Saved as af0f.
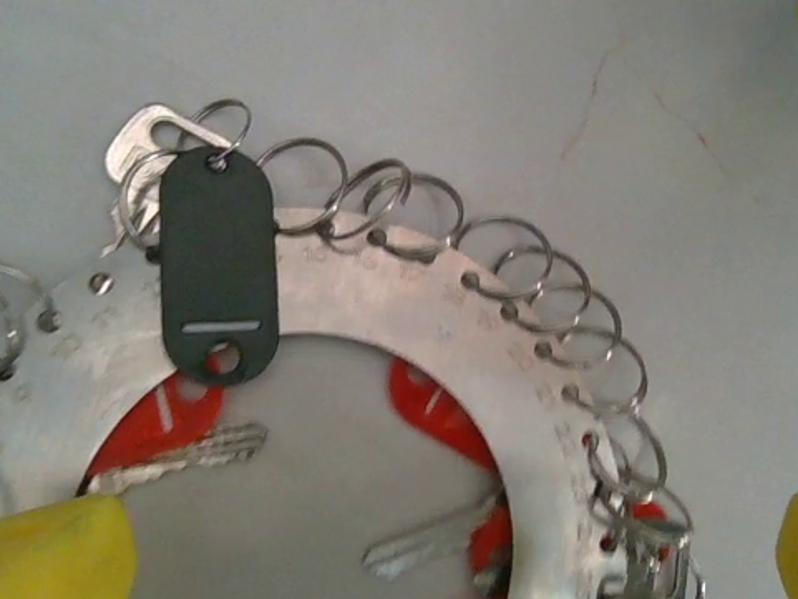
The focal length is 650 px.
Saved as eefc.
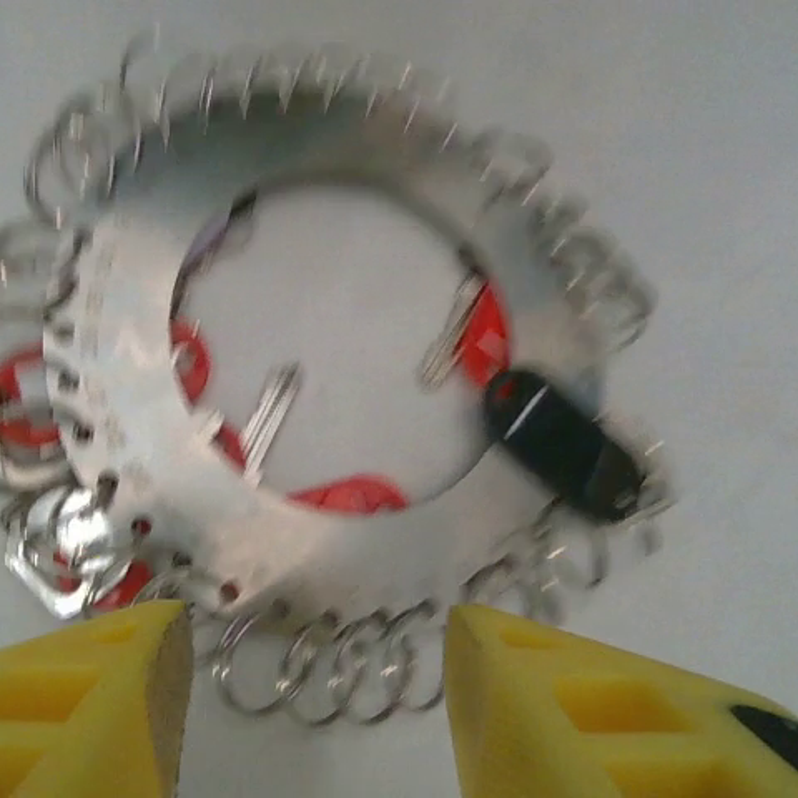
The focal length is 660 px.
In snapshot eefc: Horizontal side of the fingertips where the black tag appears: right
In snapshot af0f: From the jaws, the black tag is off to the left as seen in the photo.
